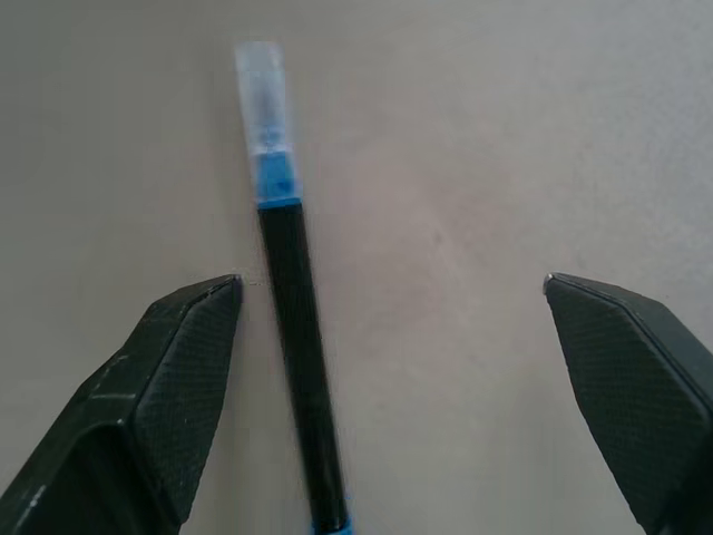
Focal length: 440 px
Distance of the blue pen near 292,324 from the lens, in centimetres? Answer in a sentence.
The blue pen near 292,324 is at a depth of 10 cm.
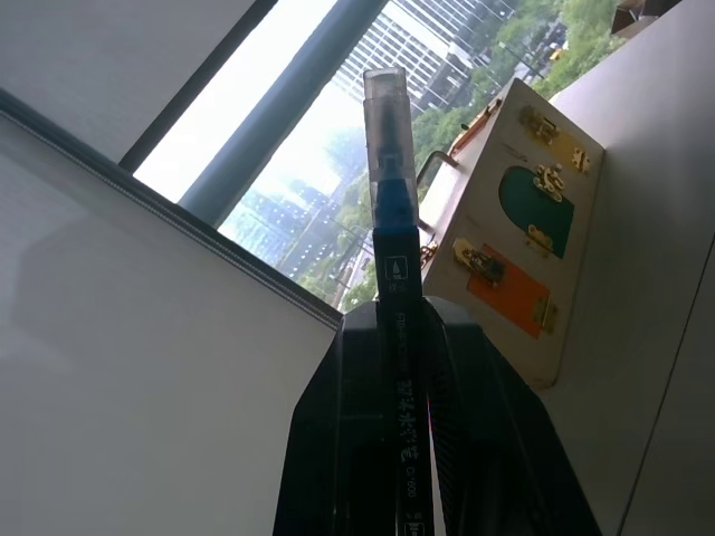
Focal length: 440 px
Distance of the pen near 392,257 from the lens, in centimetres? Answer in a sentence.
The pen near 392,257 is at a depth of 9 cm.
